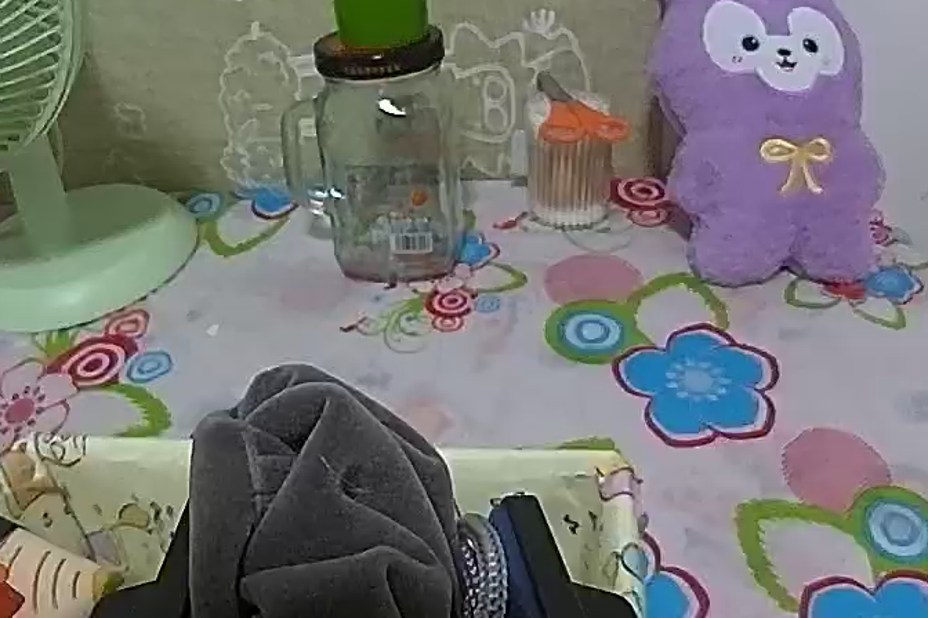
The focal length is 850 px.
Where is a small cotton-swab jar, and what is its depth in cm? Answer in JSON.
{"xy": [569, 170], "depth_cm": 51.7}
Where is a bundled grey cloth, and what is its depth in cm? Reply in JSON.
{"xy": [327, 577], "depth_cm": 8.7}
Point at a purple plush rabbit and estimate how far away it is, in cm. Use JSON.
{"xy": [769, 122], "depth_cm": 43.5}
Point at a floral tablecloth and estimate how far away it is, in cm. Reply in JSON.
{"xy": [783, 466], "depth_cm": 34.3}
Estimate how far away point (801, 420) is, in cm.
36.5
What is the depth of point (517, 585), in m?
0.096
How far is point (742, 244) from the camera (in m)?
0.446
